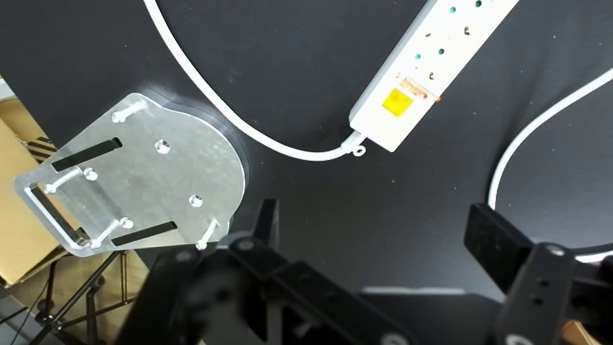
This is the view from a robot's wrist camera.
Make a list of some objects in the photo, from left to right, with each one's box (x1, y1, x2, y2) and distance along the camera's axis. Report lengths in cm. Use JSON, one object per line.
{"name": "cardboard box", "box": [0, 99, 66, 287], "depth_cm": 99.5}
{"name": "silver metal plate", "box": [15, 93, 245, 256], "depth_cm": 37.9}
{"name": "white power strip", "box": [349, 0, 519, 151], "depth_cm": 28.4}

